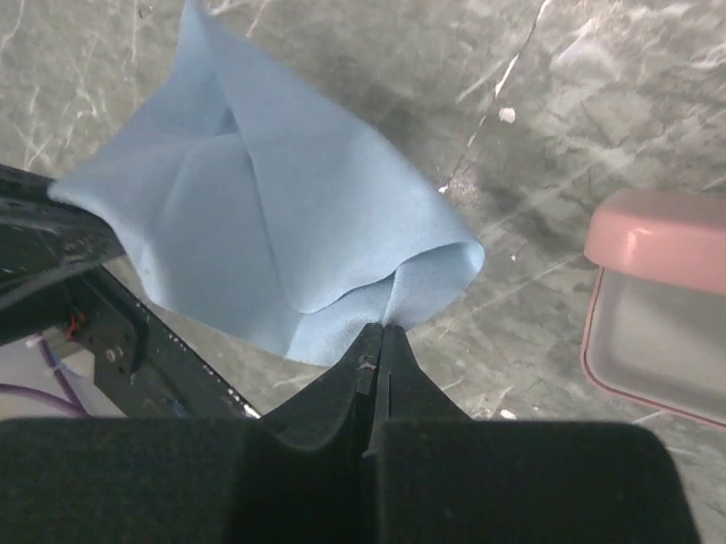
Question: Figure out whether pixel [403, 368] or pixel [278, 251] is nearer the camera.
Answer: Pixel [403, 368]

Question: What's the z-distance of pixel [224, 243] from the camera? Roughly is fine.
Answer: Approx. 6 inches

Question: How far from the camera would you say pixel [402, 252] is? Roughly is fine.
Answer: Approx. 6 inches

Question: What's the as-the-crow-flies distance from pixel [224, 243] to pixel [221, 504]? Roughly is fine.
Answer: Approx. 5 inches

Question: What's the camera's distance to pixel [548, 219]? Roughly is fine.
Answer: Approx. 8 inches

